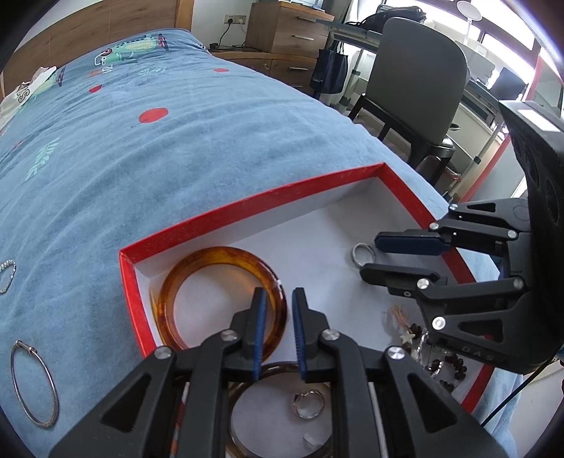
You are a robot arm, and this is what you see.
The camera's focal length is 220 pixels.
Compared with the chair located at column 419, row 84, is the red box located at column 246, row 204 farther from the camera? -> nope
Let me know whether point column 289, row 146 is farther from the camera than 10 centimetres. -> yep
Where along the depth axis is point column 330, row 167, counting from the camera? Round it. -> 20 centimetres
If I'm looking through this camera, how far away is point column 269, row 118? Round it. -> 24 centimetres
